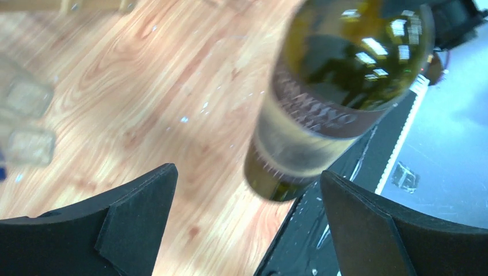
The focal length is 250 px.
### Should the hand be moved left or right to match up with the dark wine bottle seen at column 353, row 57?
right

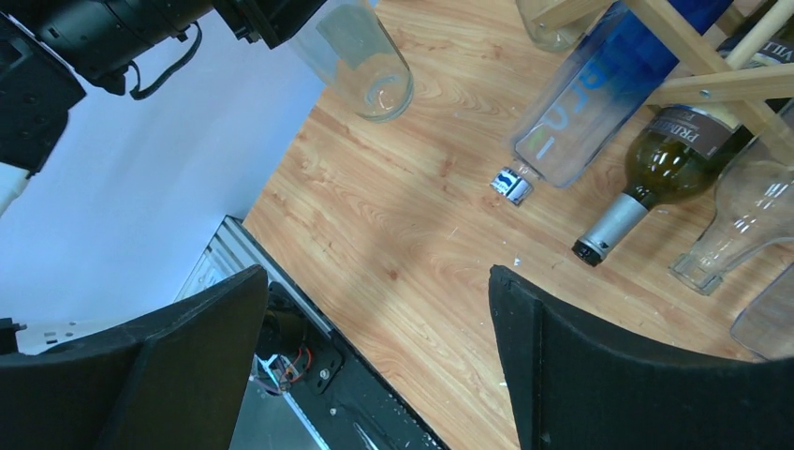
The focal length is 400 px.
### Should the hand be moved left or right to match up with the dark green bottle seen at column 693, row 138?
right

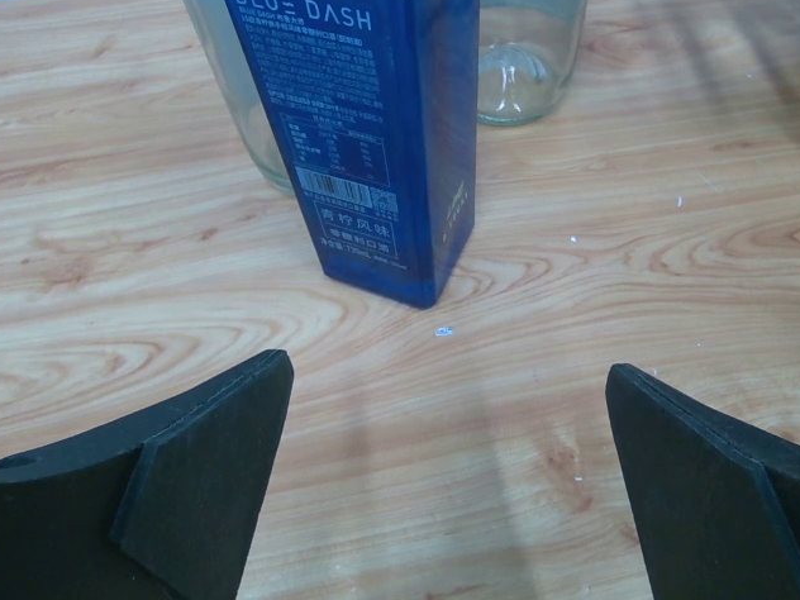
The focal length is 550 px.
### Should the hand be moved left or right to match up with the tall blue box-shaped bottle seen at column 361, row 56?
left

